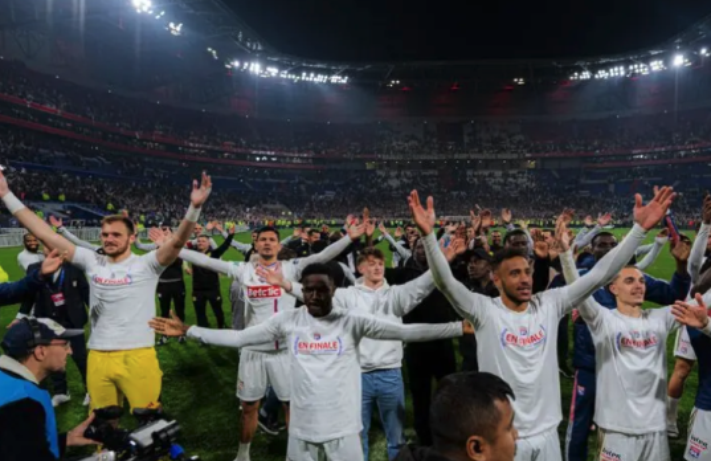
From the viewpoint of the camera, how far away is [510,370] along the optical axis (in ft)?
11.9

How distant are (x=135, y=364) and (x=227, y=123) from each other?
198 ft

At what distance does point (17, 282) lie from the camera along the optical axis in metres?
4.98

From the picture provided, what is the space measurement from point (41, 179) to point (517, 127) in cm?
5356

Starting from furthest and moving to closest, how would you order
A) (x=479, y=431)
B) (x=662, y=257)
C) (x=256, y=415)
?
(x=662, y=257) → (x=256, y=415) → (x=479, y=431)

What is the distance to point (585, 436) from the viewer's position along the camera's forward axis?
4.83 m

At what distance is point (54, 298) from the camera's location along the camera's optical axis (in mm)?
8195

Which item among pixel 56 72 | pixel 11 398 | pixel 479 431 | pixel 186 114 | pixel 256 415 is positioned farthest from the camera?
pixel 186 114

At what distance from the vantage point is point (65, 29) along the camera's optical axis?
45.6 meters

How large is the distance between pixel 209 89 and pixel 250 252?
55808 millimetres

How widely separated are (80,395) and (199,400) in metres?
2.00

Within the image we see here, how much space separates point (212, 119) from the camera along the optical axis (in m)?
60.9

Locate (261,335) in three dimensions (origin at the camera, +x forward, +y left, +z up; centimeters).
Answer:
(417, 76, -89)

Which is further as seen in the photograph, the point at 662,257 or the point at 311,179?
the point at 311,179

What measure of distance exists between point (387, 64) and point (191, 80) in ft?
72.4

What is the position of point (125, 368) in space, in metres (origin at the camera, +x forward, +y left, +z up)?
(5.17, 2.32, -1.43)

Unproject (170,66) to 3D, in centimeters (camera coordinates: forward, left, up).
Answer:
(5599, 1895, 1670)

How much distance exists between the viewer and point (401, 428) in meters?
5.15

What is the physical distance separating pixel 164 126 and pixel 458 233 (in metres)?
54.9

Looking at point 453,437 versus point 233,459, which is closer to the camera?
point 453,437

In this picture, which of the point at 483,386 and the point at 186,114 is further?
the point at 186,114

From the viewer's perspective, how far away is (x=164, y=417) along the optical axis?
2.29 meters

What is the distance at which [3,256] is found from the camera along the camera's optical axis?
23.1 metres
